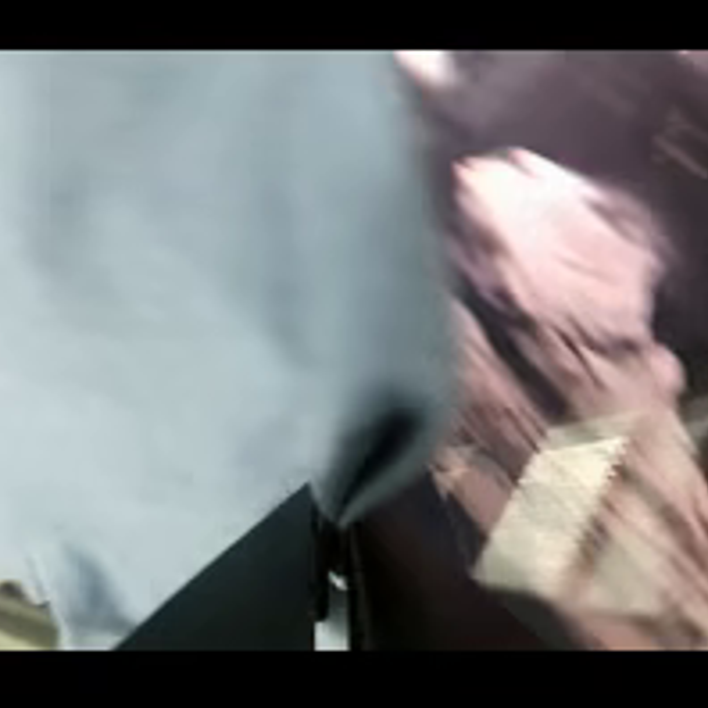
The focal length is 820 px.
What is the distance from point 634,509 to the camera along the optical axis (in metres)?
0.16

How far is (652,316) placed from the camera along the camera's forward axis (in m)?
0.13

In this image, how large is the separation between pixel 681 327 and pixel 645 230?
0.02 meters

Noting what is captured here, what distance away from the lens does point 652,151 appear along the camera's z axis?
110 mm

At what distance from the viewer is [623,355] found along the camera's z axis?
0.446ft

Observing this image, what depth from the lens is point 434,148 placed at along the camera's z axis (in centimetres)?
12.6

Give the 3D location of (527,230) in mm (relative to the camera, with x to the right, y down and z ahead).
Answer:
(26, -19, 128)

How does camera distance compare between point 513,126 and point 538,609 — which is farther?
point 538,609

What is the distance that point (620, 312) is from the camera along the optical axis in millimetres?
130

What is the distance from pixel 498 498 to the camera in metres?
0.18

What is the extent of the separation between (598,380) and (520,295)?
2.1 cm

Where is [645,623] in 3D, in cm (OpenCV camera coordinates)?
(6.4, 6.0, 18.2)

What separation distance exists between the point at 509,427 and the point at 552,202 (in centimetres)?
5.2

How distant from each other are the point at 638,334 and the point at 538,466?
42mm

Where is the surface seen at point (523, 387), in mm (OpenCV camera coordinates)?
(31, 6, 151)

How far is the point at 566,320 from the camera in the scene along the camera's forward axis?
0.447 ft

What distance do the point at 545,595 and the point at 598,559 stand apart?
0.02m

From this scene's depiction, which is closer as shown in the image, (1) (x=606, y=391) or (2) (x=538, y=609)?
(1) (x=606, y=391)

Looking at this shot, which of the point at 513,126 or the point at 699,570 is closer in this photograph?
the point at 513,126

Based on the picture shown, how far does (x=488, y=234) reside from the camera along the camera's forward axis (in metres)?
0.13

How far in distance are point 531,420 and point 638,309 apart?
3.5cm
